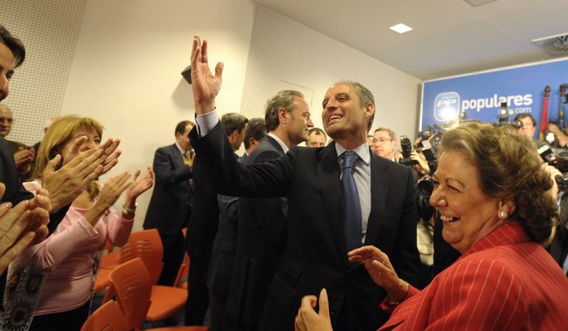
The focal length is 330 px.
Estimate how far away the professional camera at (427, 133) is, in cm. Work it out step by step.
Edges: (418, 133), (435, 133)
Actual size ≈ 17.2 cm
Size in the image = 435 - 418 = 17 px
Distance = focal length × actual size / size in the image = 330 × 17.2 / 17 = 333.9 cm
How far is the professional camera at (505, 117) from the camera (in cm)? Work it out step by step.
Edges: (497, 117), (522, 124)
Actual size ≈ 25.4 cm
Size in the image = √((522 - 497)² + (124 - 117)²) = 26 px
Distance = focal length × actual size / size in the image = 330 × 25.4 / 26 = 322.4 cm
